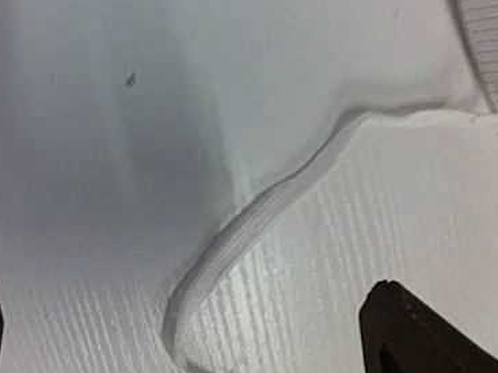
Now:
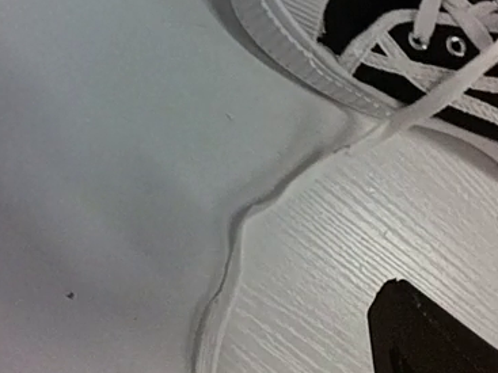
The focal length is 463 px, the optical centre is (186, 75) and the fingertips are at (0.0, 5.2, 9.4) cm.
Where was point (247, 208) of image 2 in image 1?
[365, 108]
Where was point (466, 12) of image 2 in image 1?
out of view
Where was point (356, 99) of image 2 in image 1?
out of view
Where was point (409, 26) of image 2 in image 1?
out of view
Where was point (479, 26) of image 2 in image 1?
out of view
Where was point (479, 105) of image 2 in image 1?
out of view
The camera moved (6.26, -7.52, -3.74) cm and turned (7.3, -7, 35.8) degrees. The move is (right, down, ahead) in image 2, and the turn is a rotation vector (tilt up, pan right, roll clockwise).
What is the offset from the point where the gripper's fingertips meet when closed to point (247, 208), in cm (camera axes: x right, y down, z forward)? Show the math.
Same point in image 1: (365, 108)
Lens distortion: noticeable, but triangulation still works here
With the camera's turn undone = (365, 108) rotated by (-7.3, 7, -35.8) degrees = (433, 31)
Shift in x = 433 - 247 = 186 px
Pixels from centre = 433 - 186 = 247 px
Depth = (focal length · move right - pixels from centre · move ahead) / shift = (463 · 6.26 - 247 · (-3.74)) / 186 = (2898.38 - (-923.78)) / 186 = 3822.16 / 186 = 20.5 cm
Right of the camera ≈ 2.8 cm
Down from the camera ≈ 6.1 cm
Offset = (right, down, depth) - fingertips = (2.8, 6.1, 20.5) - (0.0, 5.2, 9.4) = (2.8, 0.9, 11.1) cm
Between the fingers? no
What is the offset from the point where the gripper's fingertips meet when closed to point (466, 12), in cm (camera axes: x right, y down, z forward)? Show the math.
Same point in image 1: out of view, so can't triangulate
Depth ≈ 16.0 cm
Right of the camera ≈ 11.1 cm
Down from the camera ≈ -2.5 cm
Offset = (right, down, depth) - fingertips = (11.1, -2.5, 16.0) - (0.0, 5.2, 9.4) = (11.1, -7.7, 6.6) cm
Between the fingers? no
